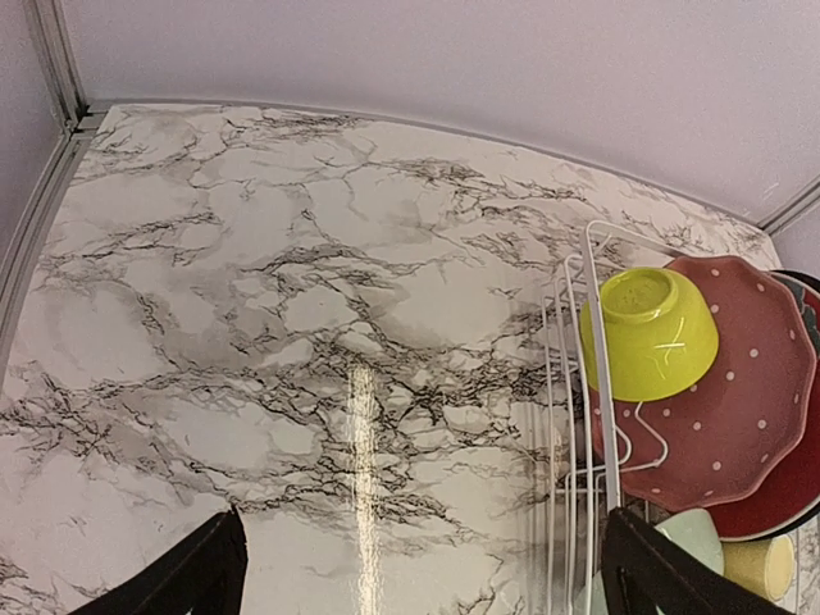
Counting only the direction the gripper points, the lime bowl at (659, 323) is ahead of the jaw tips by 16.1 cm.
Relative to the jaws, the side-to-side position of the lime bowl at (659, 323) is 15.2 cm to the right.
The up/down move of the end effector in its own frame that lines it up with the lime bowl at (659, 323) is 2.0 cm down.
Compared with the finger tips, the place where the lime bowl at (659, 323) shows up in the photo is higher.
